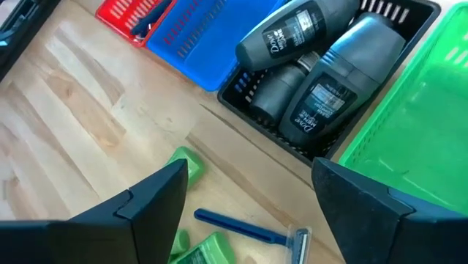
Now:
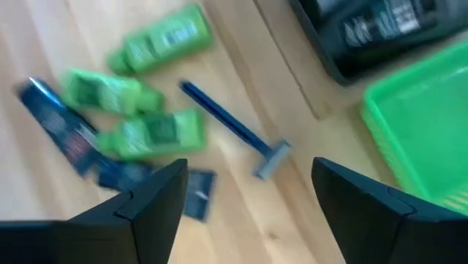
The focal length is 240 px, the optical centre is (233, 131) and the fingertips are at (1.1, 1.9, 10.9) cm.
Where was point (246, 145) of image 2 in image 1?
[271, 246]
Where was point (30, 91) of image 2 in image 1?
out of view
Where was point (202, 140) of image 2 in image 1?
[230, 260]
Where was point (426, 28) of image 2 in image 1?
[351, 101]
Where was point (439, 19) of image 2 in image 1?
[356, 92]
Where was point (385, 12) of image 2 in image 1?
[317, 102]
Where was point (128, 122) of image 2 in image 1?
out of view
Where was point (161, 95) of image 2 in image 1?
[185, 232]
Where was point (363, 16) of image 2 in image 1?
[304, 110]
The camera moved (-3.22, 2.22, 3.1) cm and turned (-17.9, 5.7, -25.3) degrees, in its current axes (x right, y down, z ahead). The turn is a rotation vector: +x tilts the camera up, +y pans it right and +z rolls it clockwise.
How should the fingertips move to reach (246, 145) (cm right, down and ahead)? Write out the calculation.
Same point in image 1: (271, 246)
Lens distortion: small
Corrected for the turn = (271, 246) rotated by (17.9, -5.7, 25.3) degrees = (213, 165)
Disparity in x = 213 - 246 = -33 px
Pixels from centre = 213 - 233 = -20 px
Depth = (focal length * move right - pixels from centre * move ahead) / disparity = (240 * (-3.22) - (-20) * 3.1) / (-33) = (-772.8 - (-62)) / (-33) = -710.8 / (-33) = 21.5 cm
Right of the camera = (x - centre x) * depth / focal length = (246 - 233) * 21.5 / 240 = 1.2 cm
Down from the camera = (y - centre y) * depth / focal length = (145 - 131) * 21.5 / 240 = 1.3 cm
Offset = (right, down, depth) - fingertips = (1.2, 1.3, 21.5) - (1.1, 1.9, 10.9) = (0.1, -0.6, 10.6) cm
Between the fingers? no
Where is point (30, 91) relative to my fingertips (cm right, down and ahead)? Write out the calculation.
Same point in image 1: out of view, so can't triangulate
Depth by eye ≈ 22.9 cm
Right of the camera ≈ -19.7 cm
Down from the camera ≈ -3.9 cm
Offset = (right, down, depth) - fingertips = (-19.7, -3.9, 22.9) - (1.1, 1.9, 10.9) = (-20.8, -5.8, 12.0) cm
Between the fingers? no
